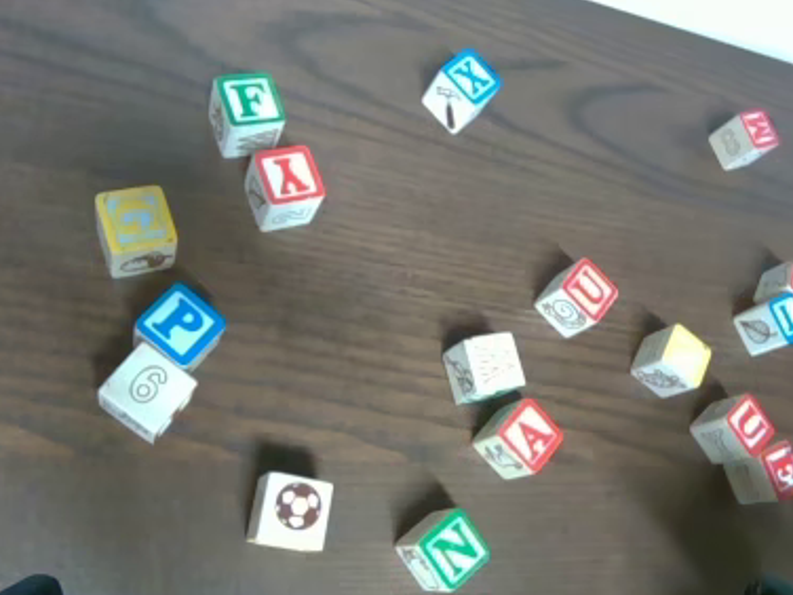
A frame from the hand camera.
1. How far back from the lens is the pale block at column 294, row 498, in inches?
12 in
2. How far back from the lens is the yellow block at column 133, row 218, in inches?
12 in
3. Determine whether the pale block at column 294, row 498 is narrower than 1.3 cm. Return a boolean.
false
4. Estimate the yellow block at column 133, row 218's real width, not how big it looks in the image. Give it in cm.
3 cm
